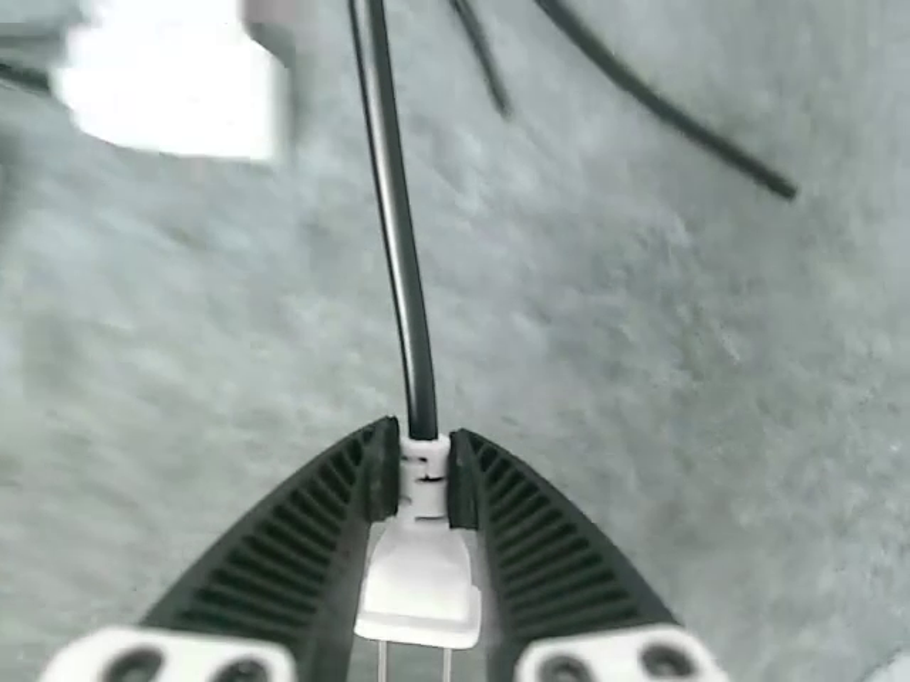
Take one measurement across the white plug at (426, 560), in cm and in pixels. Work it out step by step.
True size ≈ 4.2 cm
Opposite edges: (415, 643), (445, 437)
Size in pixels = sqrt((445 - 415)^2 + (643 - 437)^2) = 208 px
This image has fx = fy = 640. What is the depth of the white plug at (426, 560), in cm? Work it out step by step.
Depth = focal length * true size / size in pixels = 640 * 4.2 / 208 = 12.9 cm
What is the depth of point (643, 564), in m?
0.237
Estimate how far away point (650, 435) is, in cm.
22.9
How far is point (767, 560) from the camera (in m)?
0.240
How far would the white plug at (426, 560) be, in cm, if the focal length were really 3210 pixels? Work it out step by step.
Depth = focal length * true size / size in pixels = 3210 * 4.2 / 208 = 64.8 cm
